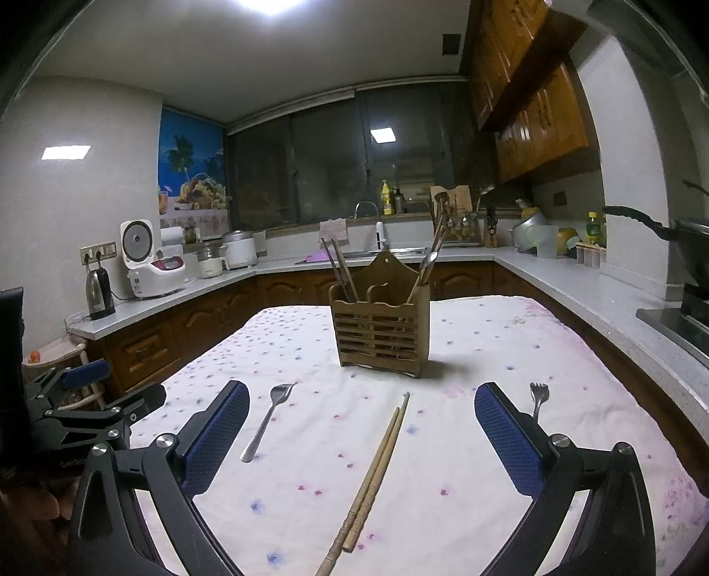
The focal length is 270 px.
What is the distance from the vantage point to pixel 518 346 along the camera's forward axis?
0.432 metres

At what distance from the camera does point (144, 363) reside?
0.840 m

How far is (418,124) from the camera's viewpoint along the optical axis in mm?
1788

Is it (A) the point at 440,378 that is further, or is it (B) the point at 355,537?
(A) the point at 440,378

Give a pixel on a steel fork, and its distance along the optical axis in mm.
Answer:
[267,421], 319 mm

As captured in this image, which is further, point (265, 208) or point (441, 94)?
point (265, 208)

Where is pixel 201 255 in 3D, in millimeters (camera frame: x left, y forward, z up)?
(1020, 1529, 316)

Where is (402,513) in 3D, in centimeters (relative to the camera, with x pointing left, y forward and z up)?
(-3.6, 17.9, -17.7)

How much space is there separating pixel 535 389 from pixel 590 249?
882 mm

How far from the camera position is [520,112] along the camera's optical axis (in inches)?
40.00

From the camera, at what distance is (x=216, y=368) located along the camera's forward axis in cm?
46.8

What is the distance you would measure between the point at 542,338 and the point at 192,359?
135.1 centimetres

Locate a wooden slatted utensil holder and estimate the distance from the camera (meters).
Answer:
[382, 330], 0.406 meters

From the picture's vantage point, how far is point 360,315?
41.6 cm

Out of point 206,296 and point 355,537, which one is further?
point 206,296

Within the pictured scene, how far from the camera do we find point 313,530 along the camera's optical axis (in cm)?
16.7

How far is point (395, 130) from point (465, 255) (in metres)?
1.275

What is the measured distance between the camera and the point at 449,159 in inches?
70.95

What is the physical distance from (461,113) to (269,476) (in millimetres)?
2402
